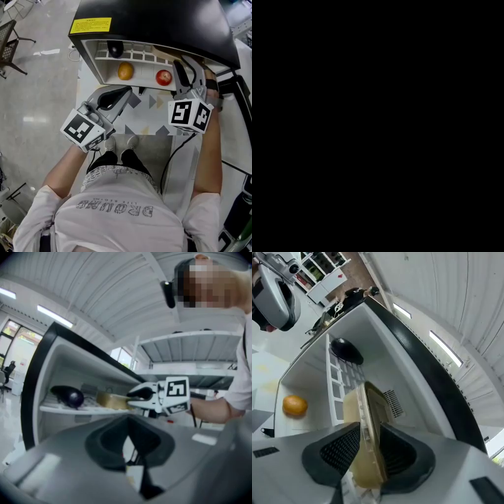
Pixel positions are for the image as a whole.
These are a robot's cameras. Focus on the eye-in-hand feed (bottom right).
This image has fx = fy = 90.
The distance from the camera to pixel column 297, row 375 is 277 mm.
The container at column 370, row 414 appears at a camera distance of 120 mm.
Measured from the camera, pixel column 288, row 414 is 247 mm away.
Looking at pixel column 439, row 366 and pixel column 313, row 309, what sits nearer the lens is pixel column 439, row 366.
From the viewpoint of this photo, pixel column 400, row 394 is 292 mm away.
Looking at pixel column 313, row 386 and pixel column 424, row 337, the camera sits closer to pixel column 313, row 386.
